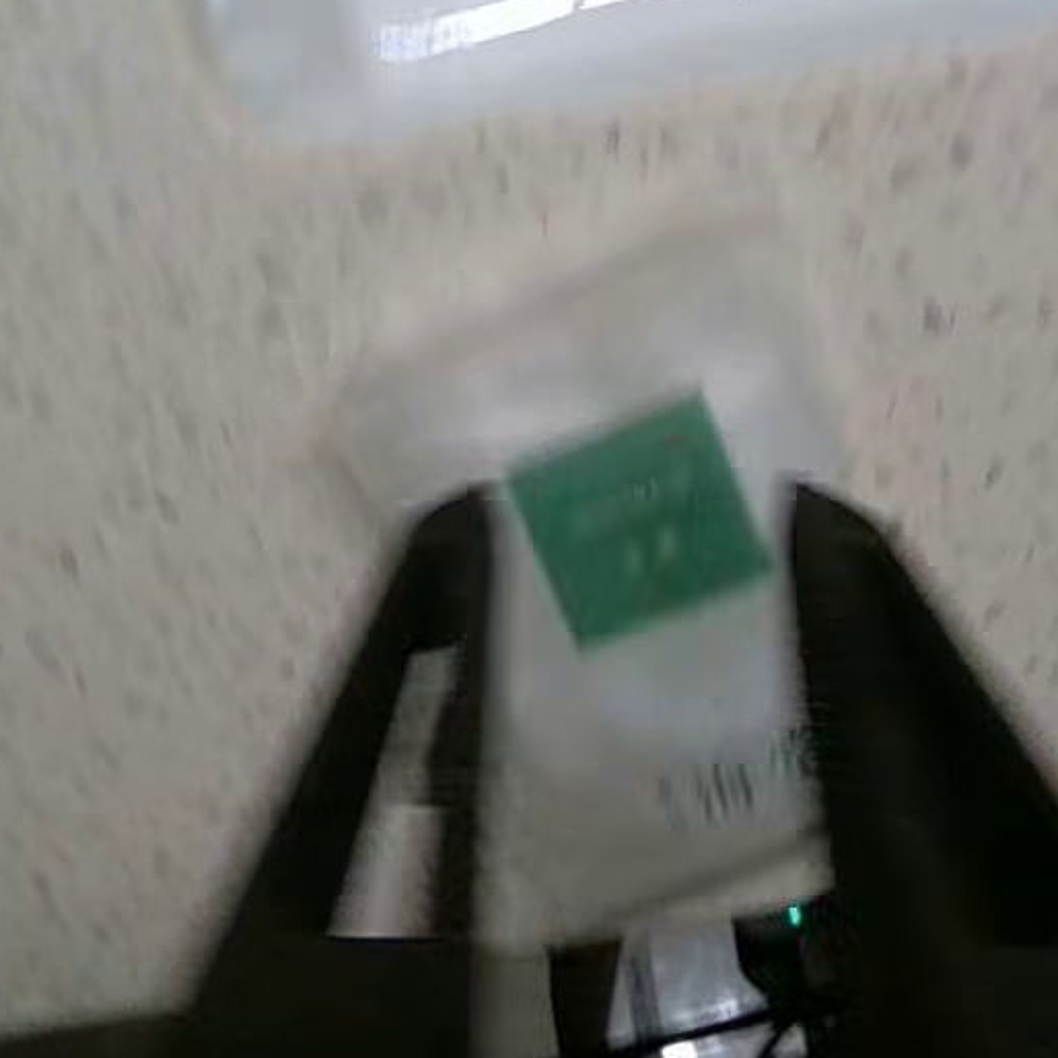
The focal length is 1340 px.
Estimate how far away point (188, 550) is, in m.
0.197
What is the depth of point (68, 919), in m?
0.215
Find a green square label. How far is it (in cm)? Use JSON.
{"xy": [628, 503], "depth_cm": 18.2}
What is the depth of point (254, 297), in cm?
18.6
